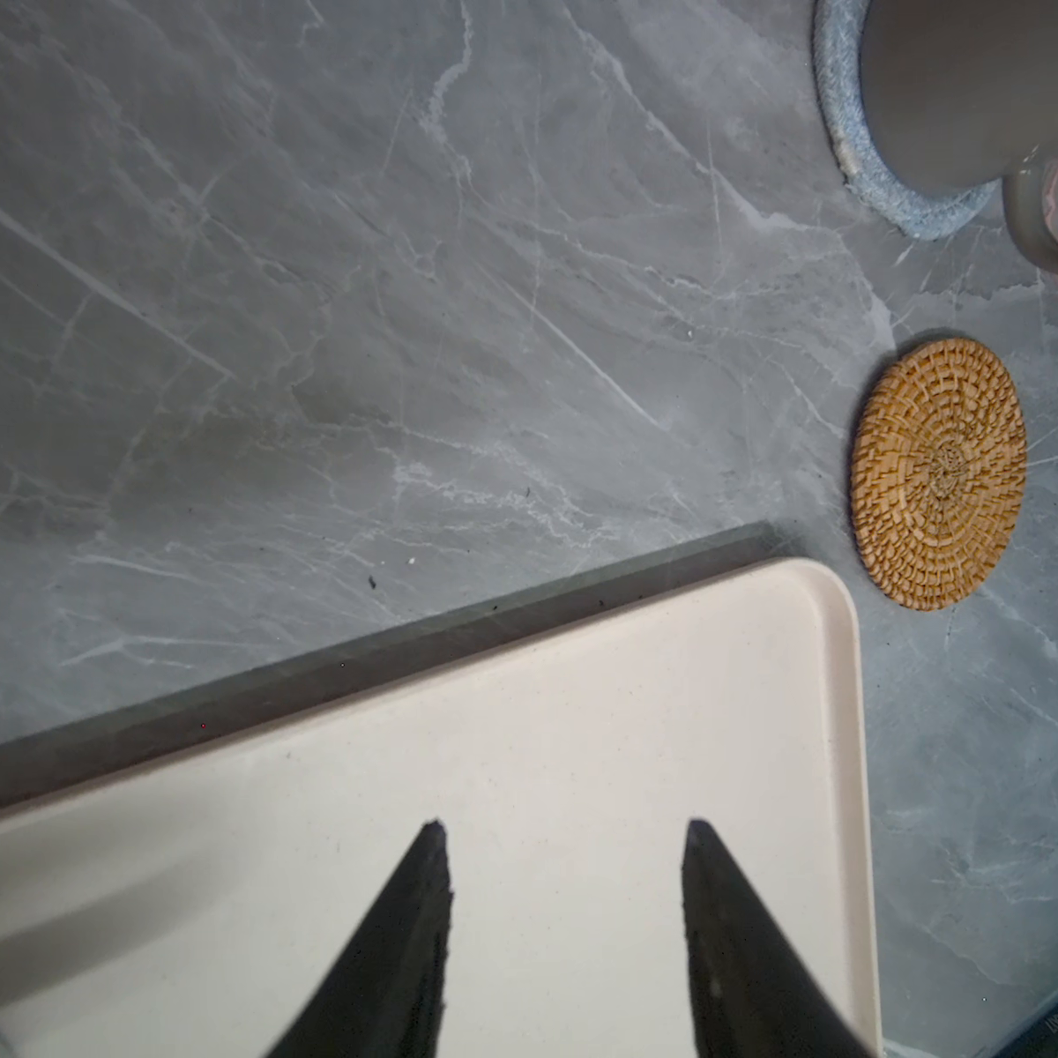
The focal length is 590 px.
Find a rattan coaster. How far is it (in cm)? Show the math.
Pixel: (937, 450)
Edges: (938, 341), (938, 608)
Size in pixels = 608 - 341 = 267 px
Physical size: about 10.6 cm
Distance from the camera = focal length * physical size / size in pixels = 590 * 10.6 / 267 = 23.4 cm
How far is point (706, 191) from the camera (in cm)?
19.8
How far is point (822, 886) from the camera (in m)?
0.254
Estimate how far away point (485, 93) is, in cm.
16.7
